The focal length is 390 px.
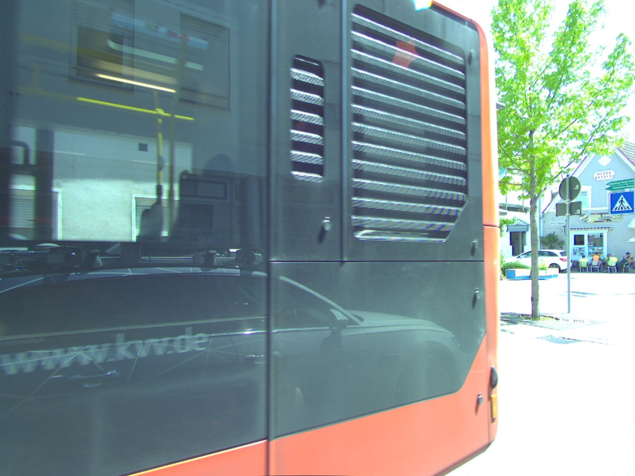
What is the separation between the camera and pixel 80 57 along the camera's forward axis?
121 centimetres

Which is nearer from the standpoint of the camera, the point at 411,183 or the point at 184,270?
the point at 411,183

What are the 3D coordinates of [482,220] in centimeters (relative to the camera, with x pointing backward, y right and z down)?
(-240, 100, -10)

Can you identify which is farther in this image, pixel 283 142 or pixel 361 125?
pixel 283 142

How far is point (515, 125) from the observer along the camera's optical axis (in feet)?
8.11

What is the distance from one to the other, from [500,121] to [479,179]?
1.21ft

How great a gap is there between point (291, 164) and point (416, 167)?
71cm

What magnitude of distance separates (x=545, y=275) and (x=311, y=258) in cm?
2142

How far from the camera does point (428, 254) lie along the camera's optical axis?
6.76 feet

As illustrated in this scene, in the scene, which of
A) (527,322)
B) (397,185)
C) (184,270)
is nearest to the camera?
(397,185)

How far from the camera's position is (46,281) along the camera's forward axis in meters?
3.13

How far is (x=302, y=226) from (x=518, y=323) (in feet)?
25.1

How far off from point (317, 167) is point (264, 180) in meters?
0.42

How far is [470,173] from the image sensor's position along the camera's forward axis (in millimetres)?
2312

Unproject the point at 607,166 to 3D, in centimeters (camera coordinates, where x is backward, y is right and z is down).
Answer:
(-2823, 2056, -487)

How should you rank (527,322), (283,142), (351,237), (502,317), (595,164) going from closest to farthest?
1. (351,237)
2. (283,142)
3. (527,322)
4. (502,317)
5. (595,164)

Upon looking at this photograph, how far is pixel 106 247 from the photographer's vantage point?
127 cm

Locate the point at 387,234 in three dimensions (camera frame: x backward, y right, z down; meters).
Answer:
(-1.84, 0.33, -0.02)

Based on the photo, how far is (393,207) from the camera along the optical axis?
187cm

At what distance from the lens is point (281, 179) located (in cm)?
188

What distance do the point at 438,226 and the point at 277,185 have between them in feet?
3.03

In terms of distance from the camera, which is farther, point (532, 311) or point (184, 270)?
point (532, 311)

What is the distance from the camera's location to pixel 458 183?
2.32m
